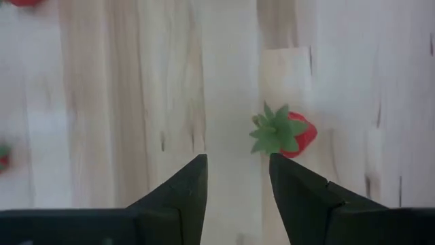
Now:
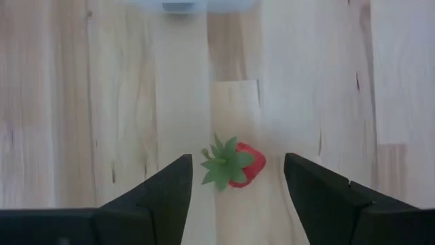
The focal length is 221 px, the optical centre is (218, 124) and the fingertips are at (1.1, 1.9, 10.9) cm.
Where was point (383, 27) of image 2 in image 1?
out of view
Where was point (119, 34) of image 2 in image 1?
[167, 2]
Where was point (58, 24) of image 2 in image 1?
out of view
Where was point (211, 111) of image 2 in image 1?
[259, 79]
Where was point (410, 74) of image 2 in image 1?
out of view
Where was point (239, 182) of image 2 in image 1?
[290, 151]
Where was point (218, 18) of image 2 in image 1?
out of view
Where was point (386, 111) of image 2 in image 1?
out of view
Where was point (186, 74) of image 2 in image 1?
[234, 42]
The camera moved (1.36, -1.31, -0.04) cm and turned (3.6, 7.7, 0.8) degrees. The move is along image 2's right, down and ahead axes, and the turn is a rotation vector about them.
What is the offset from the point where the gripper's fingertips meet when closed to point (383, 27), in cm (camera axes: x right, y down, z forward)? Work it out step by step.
Same point in image 1: out of view, so can't triangulate
Estimated depth ≈ 17.2 cm
Right of the camera ≈ 13.0 cm
Down from the camera ≈ -7.6 cm
Offset = (right, down, depth) - fingertips = (13.0, -7.6, 17.2) - (1.1, 1.9, 10.9) = (11.9, -9.5, 6.3) cm
If I closed now, would that point be between the fingertips? no
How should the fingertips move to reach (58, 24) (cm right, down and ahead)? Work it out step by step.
Same point in image 1: out of view, so can't triangulate
Estimated depth ≈ 17.7 cm
Right of the camera ≈ -13.0 cm
Down from the camera ≈ -8.1 cm
Offset = (right, down, depth) - fingertips = (-13.0, -8.1, 17.7) - (1.1, 1.9, 10.9) = (-14.1, -10.0, 6.8) cm
If I closed now, would that point be between the fingertips? no
